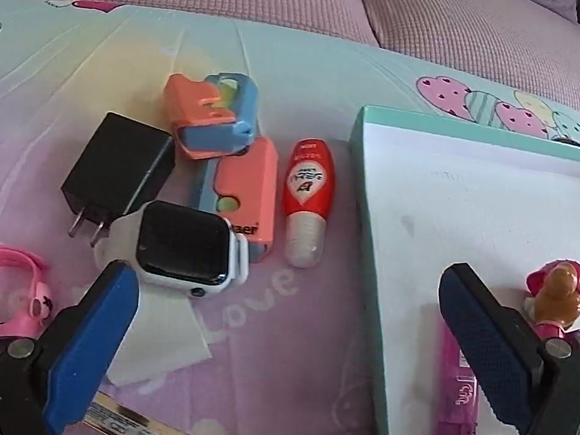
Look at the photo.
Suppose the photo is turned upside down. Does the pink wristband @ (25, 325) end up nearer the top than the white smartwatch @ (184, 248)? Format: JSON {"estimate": "yes"}
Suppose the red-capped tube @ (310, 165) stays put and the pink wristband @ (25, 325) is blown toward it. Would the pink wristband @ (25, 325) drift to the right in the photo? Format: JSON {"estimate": "yes"}
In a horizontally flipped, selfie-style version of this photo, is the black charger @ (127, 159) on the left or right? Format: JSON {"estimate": "right"}
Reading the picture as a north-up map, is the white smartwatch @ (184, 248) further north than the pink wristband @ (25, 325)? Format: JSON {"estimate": "yes"}
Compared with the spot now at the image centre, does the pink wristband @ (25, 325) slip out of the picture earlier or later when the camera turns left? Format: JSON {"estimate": "later"}
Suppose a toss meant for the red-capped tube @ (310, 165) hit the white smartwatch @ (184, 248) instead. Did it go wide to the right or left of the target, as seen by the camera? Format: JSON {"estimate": "left"}
